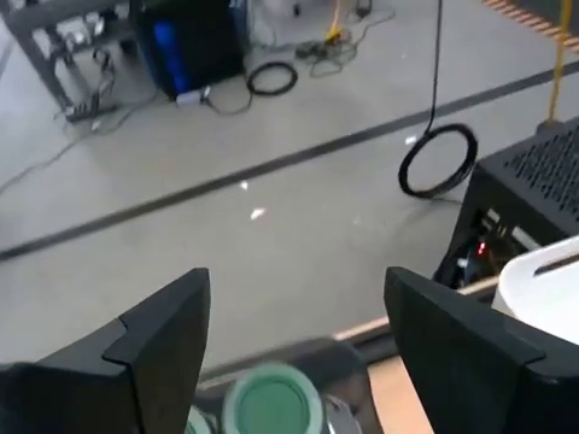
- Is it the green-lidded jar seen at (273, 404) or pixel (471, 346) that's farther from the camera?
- the green-lidded jar seen at (273, 404)
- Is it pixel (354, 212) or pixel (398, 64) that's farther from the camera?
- pixel (398, 64)
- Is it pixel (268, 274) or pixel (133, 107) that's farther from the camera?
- pixel (133, 107)
